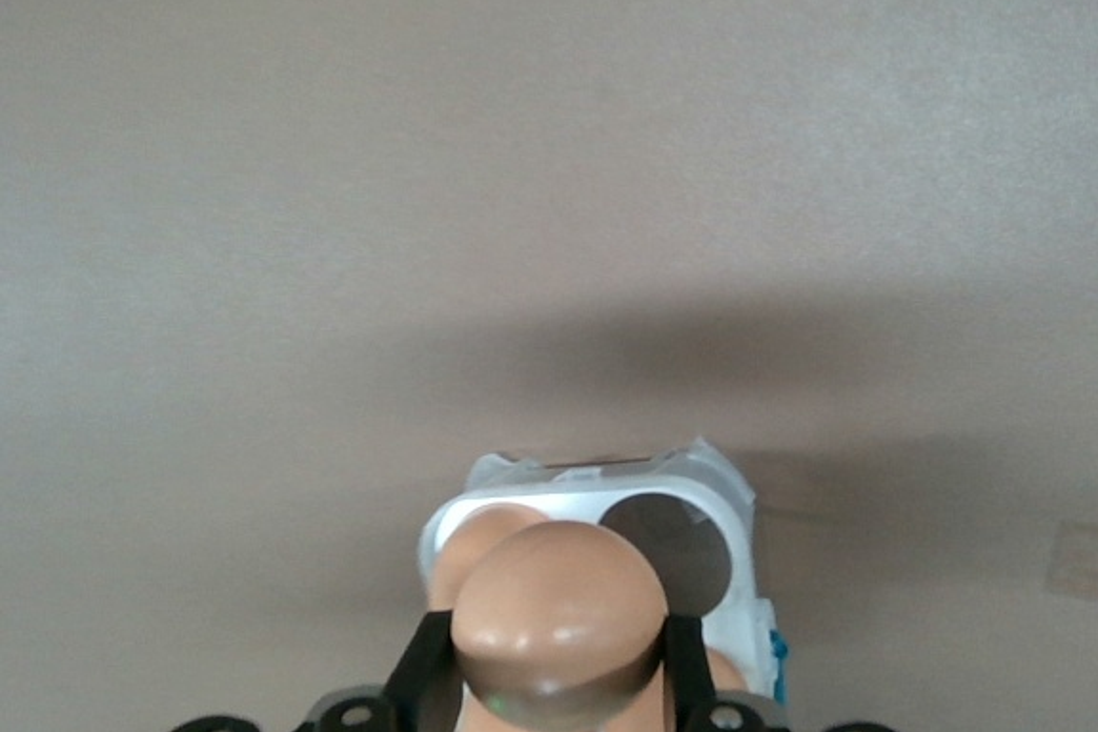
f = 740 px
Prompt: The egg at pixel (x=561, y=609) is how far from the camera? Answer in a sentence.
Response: The estimated depth of the egg at pixel (x=561, y=609) from the camera is 13.8 cm.

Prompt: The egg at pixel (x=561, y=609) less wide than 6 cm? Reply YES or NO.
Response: YES

